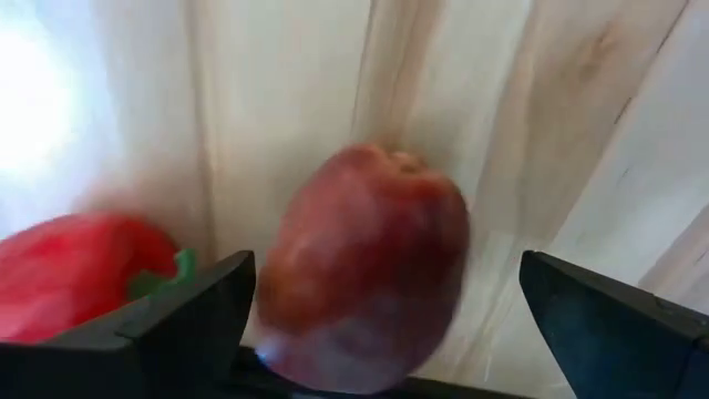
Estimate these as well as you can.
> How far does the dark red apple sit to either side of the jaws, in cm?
left: 0.9
